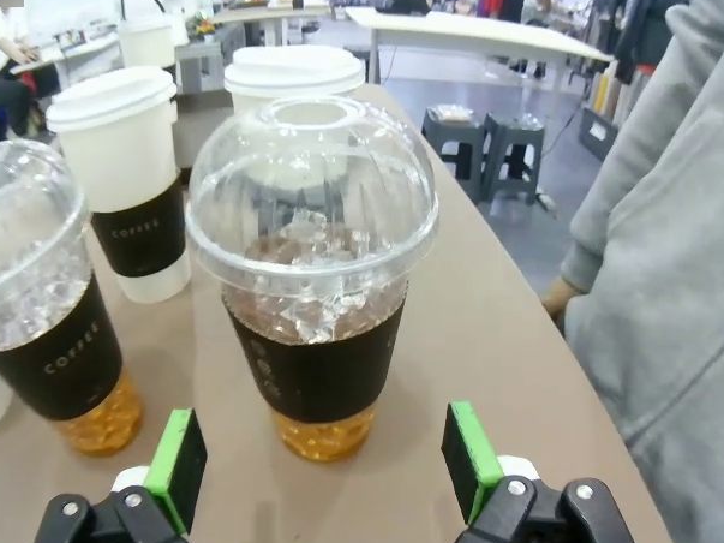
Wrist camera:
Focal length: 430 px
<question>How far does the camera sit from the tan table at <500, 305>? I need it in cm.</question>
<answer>About 32 centimeters</answer>
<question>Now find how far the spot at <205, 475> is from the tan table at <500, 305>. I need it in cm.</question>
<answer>About 24 centimeters</answer>
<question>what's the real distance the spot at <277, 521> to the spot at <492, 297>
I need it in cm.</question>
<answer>About 23 centimeters</answer>
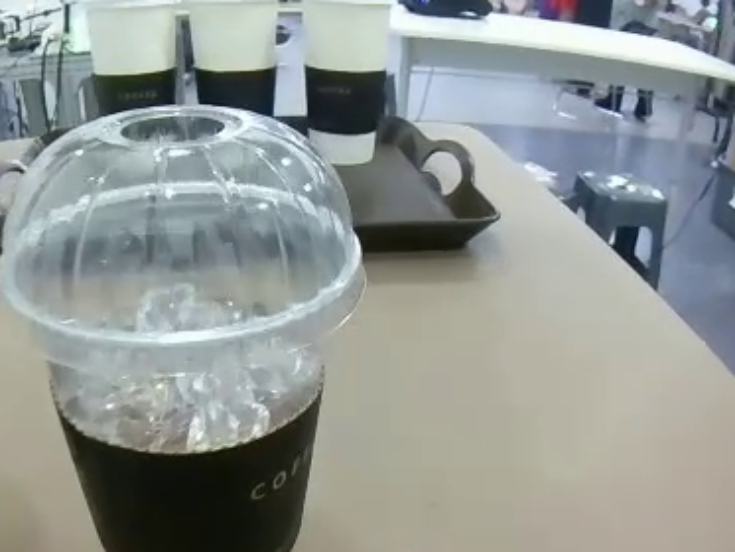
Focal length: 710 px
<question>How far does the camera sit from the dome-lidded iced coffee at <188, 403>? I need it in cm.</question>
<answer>About 15 centimeters</answer>
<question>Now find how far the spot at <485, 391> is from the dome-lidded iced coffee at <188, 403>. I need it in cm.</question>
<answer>About 25 centimeters</answer>
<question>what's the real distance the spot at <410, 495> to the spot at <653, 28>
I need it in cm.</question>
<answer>About 519 centimeters</answer>
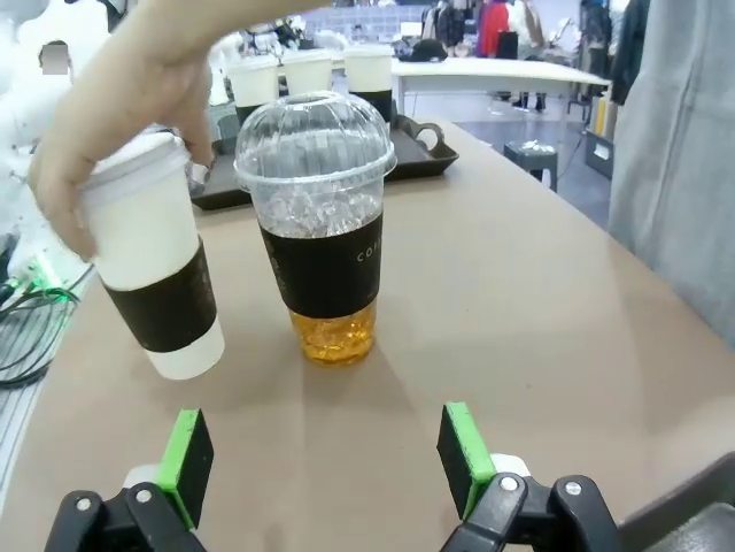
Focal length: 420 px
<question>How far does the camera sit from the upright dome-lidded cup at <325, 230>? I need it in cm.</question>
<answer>About 21 centimeters</answer>
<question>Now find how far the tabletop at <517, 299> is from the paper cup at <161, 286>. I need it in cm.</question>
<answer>About 27 centimeters</answer>
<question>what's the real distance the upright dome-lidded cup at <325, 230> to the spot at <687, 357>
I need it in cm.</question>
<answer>About 29 centimeters</answer>
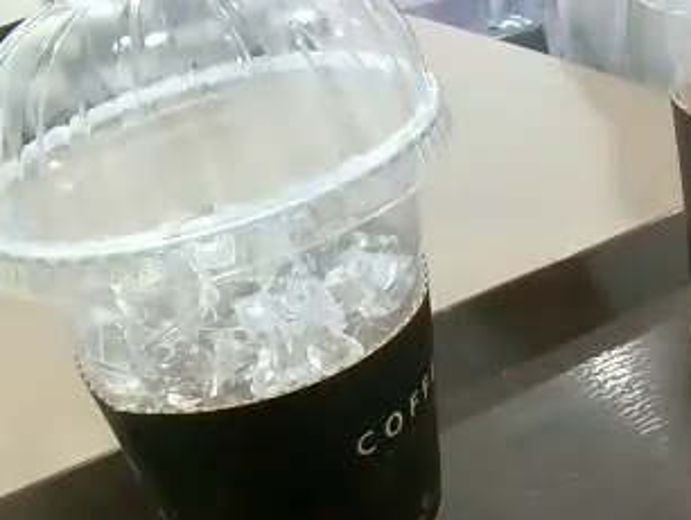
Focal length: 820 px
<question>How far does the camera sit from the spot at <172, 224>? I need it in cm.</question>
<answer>About 12 centimeters</answer>
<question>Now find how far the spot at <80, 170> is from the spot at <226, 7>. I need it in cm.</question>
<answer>About 4 centimeters</answer>
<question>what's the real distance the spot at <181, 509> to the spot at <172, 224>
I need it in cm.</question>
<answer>About 7 centimeters</answer>
